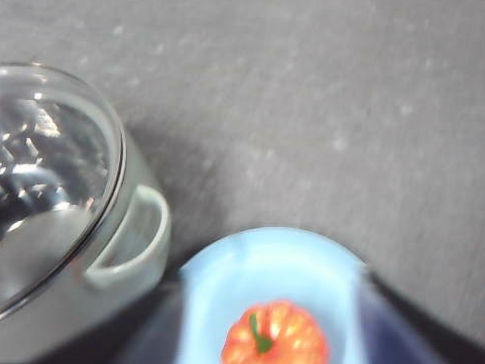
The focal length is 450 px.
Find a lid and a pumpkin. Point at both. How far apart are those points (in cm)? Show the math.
Lid: pixel (34, 138), depth ≈ 41.4 cm
Pumpkin: pixel (276, 350), depth ≈ 31.5 cm
Gap across the image ≈ 26.9 cm
Depth gap = 41.4 − 31.5 = 9.9 cm
Straight-line distance = √(gap across the image² + depth gap²) = √(26.9² + 9.9²) = 28.7 cm
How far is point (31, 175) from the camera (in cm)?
43.5
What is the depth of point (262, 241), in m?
0.408
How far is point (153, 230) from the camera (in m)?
0.328
